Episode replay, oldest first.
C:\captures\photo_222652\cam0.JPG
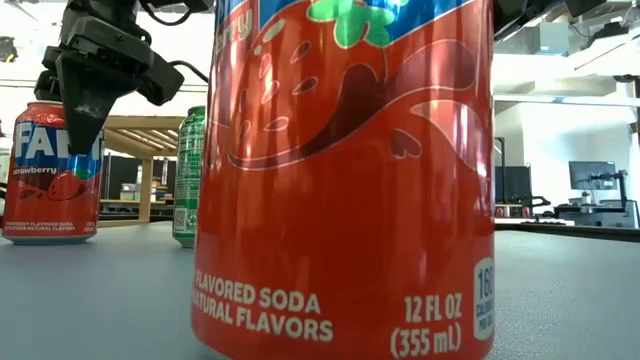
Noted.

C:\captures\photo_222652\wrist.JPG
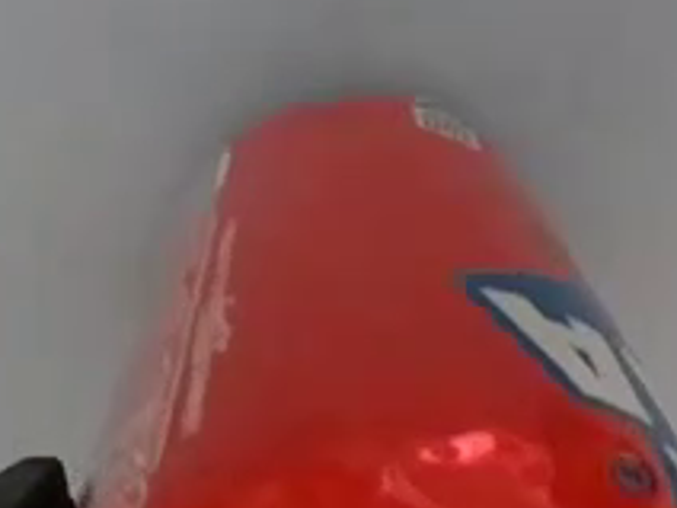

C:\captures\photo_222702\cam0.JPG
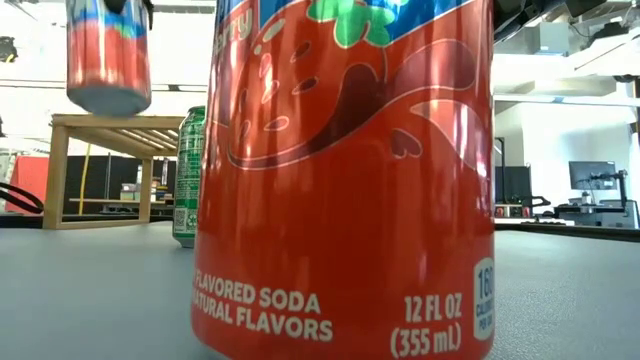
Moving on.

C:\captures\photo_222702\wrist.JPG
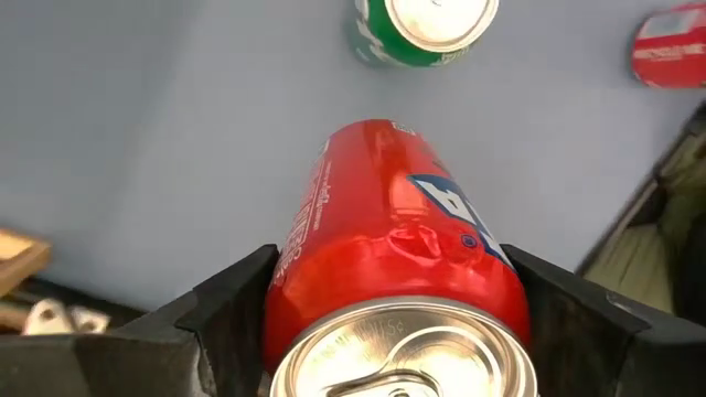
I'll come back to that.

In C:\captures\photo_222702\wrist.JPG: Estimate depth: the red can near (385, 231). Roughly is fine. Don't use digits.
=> Seventy-five millimetres.
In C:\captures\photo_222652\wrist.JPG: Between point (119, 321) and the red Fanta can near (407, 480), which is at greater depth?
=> Point (119, 321).
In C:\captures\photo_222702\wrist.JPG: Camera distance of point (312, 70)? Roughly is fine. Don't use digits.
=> Two hundred seventy millimetres.
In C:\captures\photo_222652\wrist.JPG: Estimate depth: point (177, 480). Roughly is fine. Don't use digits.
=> Seventy-eight millimetres.
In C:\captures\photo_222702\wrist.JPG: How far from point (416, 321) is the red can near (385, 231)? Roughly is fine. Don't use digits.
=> Nineteen millimetres.
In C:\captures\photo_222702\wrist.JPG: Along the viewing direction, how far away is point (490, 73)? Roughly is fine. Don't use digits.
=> Two hundred ninety-eight millimetres.
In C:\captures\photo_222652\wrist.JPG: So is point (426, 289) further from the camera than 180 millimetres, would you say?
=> No.
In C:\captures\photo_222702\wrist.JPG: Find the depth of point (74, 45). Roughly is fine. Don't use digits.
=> Two hundred thirty-five millimetres.
